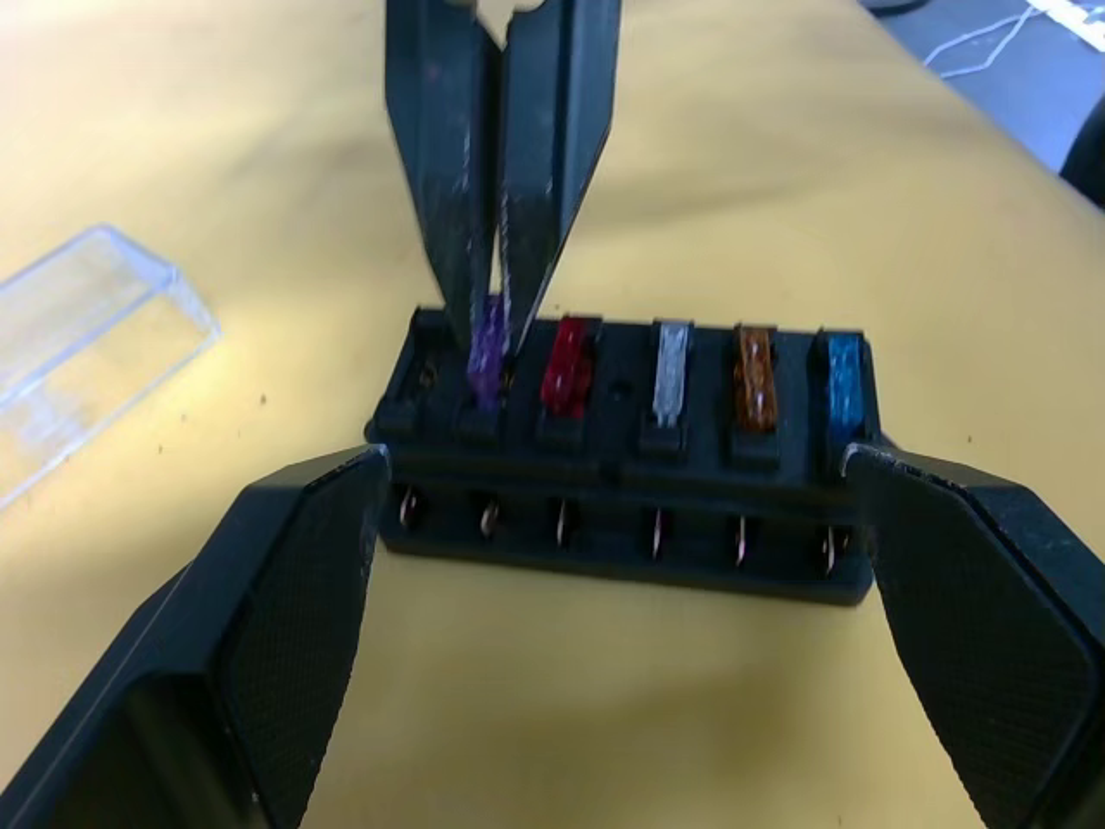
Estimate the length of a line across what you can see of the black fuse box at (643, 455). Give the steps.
Physical size ≈ 8.2 cm
Edge pixels: (367, 440), (834, 467)
Size in the image = sqrt((834 - 367)^2 + (467 - 440)^2) = 468 px
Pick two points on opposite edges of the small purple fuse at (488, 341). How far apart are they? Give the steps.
Physical size ≈ 2.0 cm
Edge pixels: (480, 408), (494, 295)
Size in the image = sqrt((494 - 480)^2 + (408 - 295)^2) = 114 px
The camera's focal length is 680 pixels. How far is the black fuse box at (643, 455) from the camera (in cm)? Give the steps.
Distance = focal length * physical size / size in the image = 680 * 8.2 / 468 = 11.9 cm
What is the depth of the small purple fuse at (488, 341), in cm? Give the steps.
Distance = focal length * physical size / size in the image = 680 * 2.0 / 114 = 11.9 cm
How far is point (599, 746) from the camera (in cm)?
11.4
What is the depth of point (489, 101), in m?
0.10
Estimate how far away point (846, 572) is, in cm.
12.0
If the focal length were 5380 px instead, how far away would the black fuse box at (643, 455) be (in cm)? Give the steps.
Distance = focal length * physical size / size in the image = 5380 * 8.2 / 468 = 94.3 cm
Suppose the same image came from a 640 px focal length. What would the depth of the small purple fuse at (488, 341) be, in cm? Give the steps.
Distance = focal length * physical size / size in the image = 640 * 2.0 / 114 = 11.2 cm
